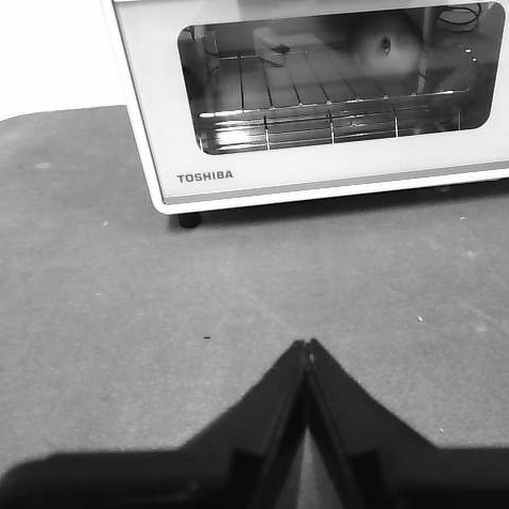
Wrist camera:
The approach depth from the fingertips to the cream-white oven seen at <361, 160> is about 278 millimeters.
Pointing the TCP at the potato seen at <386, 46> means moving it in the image up.
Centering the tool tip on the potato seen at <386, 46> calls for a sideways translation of 56 millimeters right.
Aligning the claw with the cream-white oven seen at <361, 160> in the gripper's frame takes 43 millimeters right and 9 millimeters up.
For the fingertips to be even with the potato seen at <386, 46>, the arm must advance 265 millimeters.
